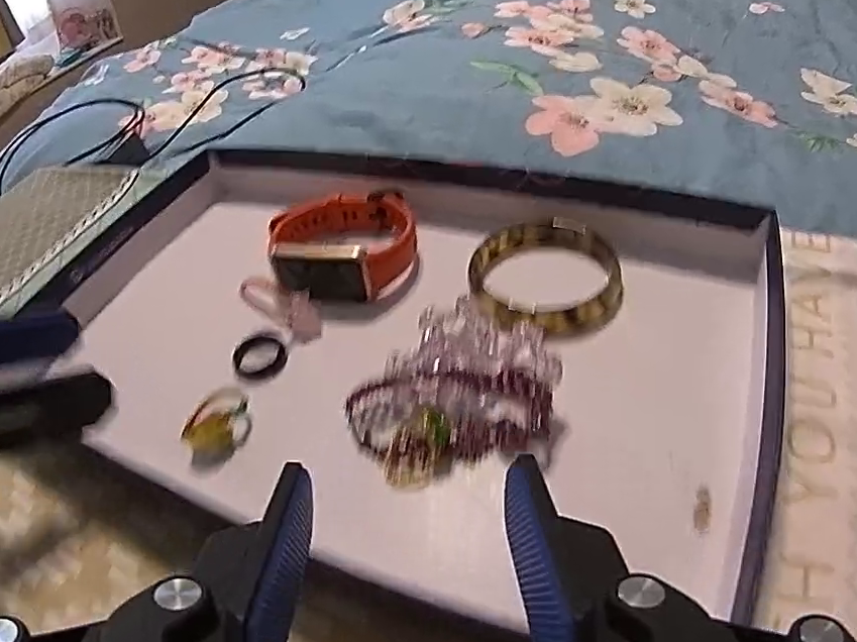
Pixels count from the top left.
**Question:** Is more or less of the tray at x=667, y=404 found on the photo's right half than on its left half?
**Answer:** more

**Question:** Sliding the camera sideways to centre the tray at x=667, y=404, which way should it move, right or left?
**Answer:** right

